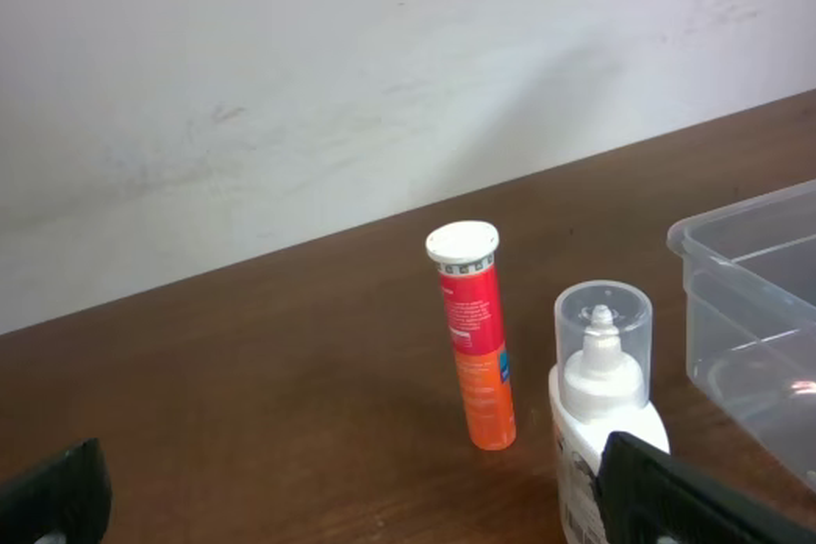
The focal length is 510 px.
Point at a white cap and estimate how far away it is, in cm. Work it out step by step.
Pixel: (601, 307)
Edges: (558, 351), (649, 351)
Span in the image = 649 - 558 = 91 px
Actual span ≈ 3.0 cm
Distance = focal length * actual span / span in the image = 510 * 3.0 / 91 = 16.8 cm
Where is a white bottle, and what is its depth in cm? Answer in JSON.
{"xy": [597, 380], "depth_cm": 17.8}
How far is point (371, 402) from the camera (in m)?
0.364
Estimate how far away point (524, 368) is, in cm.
35.3
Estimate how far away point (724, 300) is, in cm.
25.3
